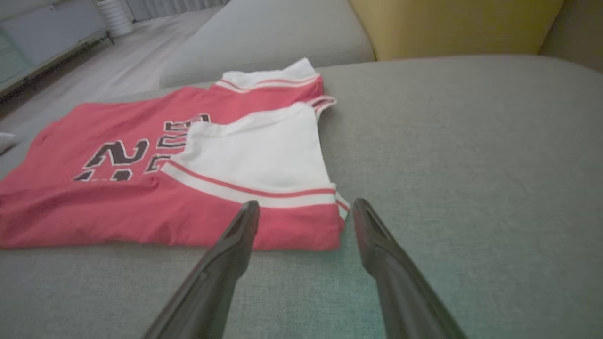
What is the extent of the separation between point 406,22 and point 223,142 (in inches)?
17.49

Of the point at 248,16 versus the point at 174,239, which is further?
the point at 248,16

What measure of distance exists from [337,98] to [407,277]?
25.3 cm

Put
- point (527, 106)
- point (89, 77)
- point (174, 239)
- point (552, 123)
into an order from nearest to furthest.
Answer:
point (174, 239) → point (552, 123) → point (527, 106) → point (89, 77)

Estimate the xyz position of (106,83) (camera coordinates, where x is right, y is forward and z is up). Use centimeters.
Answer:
(-141.1, 161.6, 75.8)

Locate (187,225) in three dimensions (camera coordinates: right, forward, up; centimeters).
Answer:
(-8.7, 17.6, -2.8)

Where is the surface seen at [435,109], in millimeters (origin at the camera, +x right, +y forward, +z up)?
(144, 247, 85)

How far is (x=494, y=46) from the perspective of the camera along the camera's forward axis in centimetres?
43.3

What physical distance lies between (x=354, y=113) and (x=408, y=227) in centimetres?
14.3

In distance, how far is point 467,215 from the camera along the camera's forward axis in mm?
165

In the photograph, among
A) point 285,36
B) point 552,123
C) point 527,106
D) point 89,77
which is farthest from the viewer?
point 89,77

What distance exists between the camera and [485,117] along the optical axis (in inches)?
9.05

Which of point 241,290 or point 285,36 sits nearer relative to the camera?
point 241,290

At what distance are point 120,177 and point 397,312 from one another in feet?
0.912

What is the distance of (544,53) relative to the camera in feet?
1.441

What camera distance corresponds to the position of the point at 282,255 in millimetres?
165

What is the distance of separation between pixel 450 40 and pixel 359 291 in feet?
1.682

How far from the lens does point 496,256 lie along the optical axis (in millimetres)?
146

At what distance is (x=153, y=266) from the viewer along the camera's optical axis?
0.173m

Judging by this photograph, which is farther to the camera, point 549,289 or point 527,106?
point 527,106

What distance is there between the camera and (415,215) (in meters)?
0.170

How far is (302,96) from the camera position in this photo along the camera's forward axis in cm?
27.3

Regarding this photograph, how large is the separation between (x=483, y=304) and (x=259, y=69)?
1.885 feet
